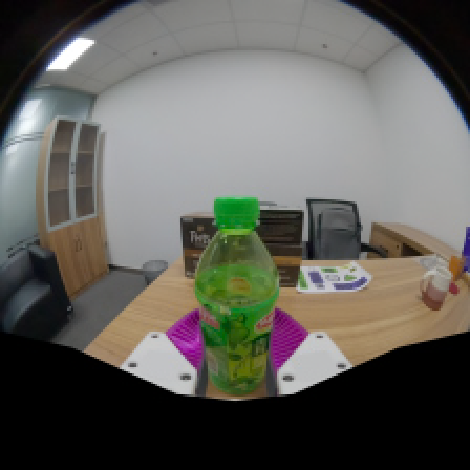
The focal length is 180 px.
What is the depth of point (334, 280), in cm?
38.6
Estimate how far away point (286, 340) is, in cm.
8.8
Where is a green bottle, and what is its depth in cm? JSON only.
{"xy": [238, 280], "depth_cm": 8.8}
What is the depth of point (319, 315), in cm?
27.5
